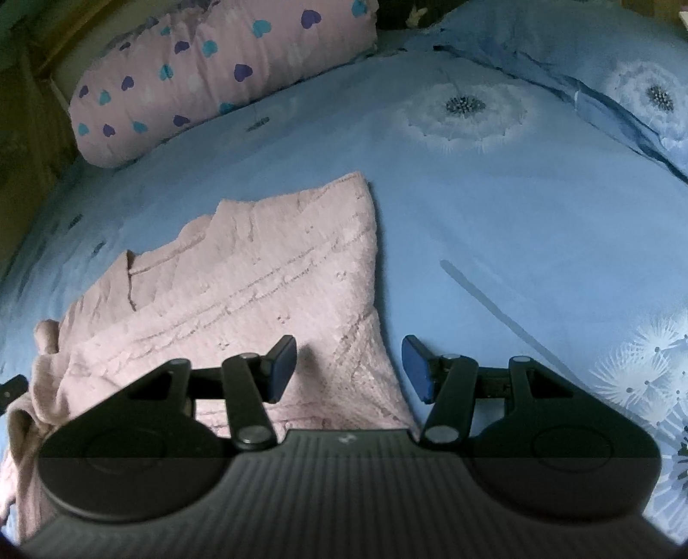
Q: I'm wondering how far the sweater at (258, 293) is from the spot at pixel (551, 258).
A: About 198 mm
Q: what depth is the sweater at (258, 293) at
A: About 222 mm
Q: Looking at this photo, what's the depth of the spot at pixel (206, 221)?
A: About 313 mm
Q: What's the 3D distance the spot at pixel (104, 205) to the spot at pixel (251, 183)?
A: About 522 mm
Q: am i right that the spot at pixel (322, 522) is further from camera than the spot at pixel (551, 258)
(Y/N)
A: N
Q: Find the distance between the spot at pixel (104, 205) and the camera.
A: About 590 mm
